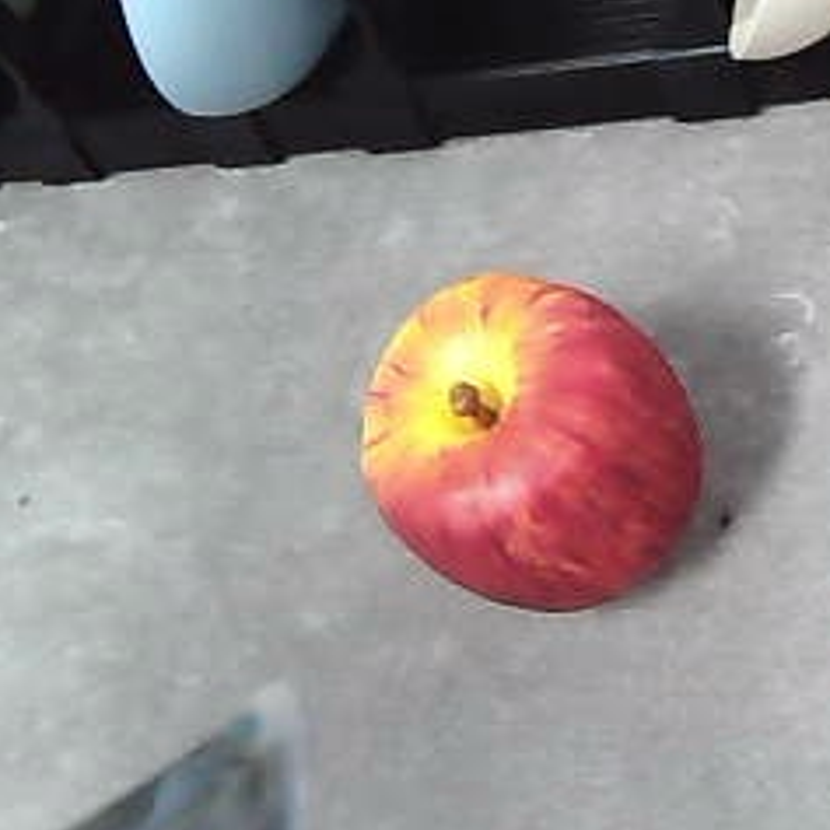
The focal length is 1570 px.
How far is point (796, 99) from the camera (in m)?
0.415
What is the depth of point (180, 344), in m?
0.460
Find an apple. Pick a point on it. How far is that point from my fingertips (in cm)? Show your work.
Where the fingertips would meet: at (628, 745), depth ≈ 13.4 cm
Apple: at (527, 443), depth ≈ 31.7 cm
Forward = object depth - fingertip depth = 31.7 - 13.4 = 18.3 cm
Right of the fingertips ≈ -2.1 cm
Down from the fingertips ≈ -2.5 cm
Straight-line distance = √(forward² + right² + down²) = √(18.3² + (-2.1)² + (-2.5)²) = 18.6 cm
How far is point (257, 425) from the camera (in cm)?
43.4
